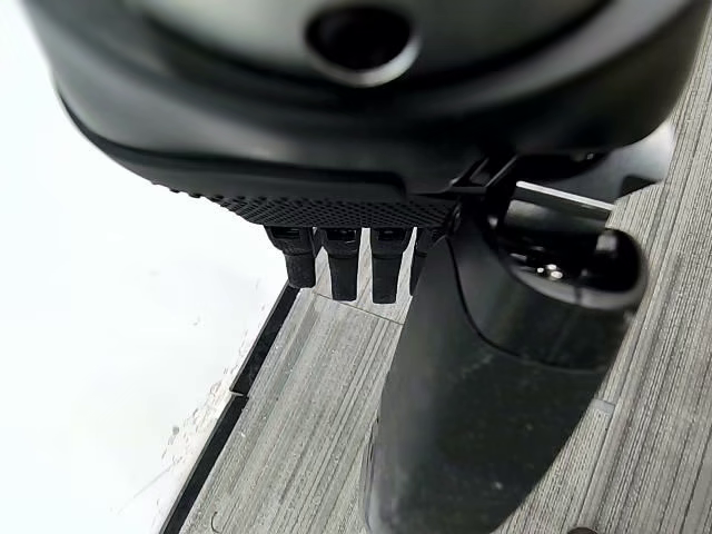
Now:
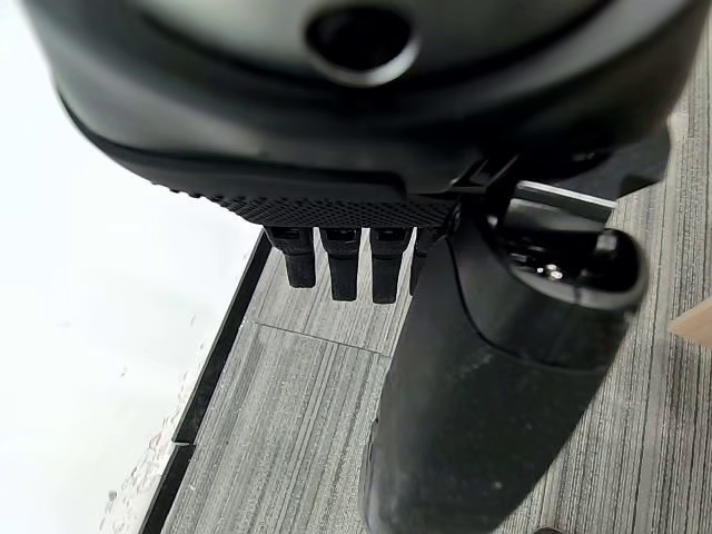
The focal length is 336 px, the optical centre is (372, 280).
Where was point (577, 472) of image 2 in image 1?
[626, 478]
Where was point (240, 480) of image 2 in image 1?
[286, 434]
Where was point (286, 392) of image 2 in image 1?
[335, 360]
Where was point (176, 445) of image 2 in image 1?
[232, 394]
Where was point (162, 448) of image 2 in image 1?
[221, 395]
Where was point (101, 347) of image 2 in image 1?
[181, 296]
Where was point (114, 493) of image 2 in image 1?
[176, 428]
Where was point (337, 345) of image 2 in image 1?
[388, 322]
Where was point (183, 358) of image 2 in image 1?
[245, 316]
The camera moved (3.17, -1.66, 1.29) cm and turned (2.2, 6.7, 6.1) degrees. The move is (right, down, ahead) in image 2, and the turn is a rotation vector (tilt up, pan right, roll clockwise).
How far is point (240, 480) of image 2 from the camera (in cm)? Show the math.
Same point in image 1: (286, 434)
Lens distortion: small
Without the rotation = (286, 434) rotated by (-2.2, -6.7, -6.1) degrees = (259, 467)
Disparity in x = 259 - 240 = 19 px
Pixels from centre = 259 - 372 = -113 px
Depth = (focal length · move right - pixels from centre · move ahead) / disparity = (336 · 3.17 - (-113) · 1.29) / 19 = (1065.12 - (-145.77)) / 19 = 1210.89 / 19 = 63.7 cm
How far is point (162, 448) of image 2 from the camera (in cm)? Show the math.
Same point in image 1: (221, 395)
Lens distortion: small
Without the rotation = (221, 395) rotated by (-2.2, -6.7, -6.1) degrees = (183, 436)
Disparity in x = 183 - 162 = 21 px
Pixels from centre = 183 - 372 = -189 px
Depth = (focal length · move right - pixels from centre · move ahead) / disparity = (336 · 3.17 - (-189) · 1.29) / 21 = (1065.12 - (-243.81)) / 21 = 1308.93 / 21 = 62.3 cm
